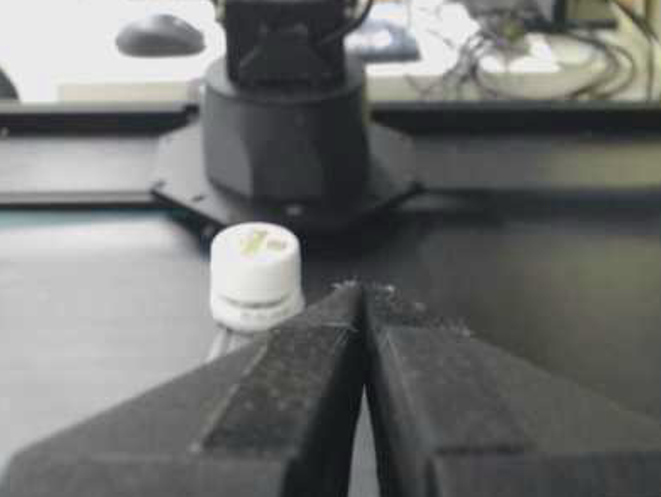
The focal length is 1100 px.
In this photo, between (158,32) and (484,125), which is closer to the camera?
(484,125)

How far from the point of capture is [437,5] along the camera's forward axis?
1355mm

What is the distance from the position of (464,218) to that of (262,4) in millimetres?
240

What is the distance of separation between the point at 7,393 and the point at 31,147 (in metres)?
0.36

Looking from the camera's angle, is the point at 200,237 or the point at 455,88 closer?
the point at 200,237

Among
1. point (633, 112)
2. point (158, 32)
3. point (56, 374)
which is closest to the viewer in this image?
point (56, 374)

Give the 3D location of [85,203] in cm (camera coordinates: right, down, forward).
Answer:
(-18.7, -3.4, 84.7)

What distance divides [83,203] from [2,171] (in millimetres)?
104

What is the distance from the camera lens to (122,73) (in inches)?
46.52

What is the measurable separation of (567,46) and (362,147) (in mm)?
533

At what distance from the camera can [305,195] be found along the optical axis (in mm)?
740

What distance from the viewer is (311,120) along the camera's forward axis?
27.99 inches

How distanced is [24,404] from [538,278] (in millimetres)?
343

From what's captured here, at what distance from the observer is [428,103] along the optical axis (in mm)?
961

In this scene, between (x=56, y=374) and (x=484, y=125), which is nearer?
(x=56, y=374)

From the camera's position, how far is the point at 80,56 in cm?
122.7

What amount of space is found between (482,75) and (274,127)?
479 mm

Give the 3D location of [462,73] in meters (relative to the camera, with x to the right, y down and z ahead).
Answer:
(0.137, -0.181, 1.142)

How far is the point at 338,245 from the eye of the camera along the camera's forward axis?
2.586ft

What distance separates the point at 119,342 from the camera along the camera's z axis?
2.248 feet

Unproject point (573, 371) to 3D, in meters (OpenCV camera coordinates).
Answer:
(0.144, 0.073, 0.648)

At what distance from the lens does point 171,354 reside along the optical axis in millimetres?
674

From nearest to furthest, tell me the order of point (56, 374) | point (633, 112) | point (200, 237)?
point (56, 374)
point (200, 237)
point (633, 112)
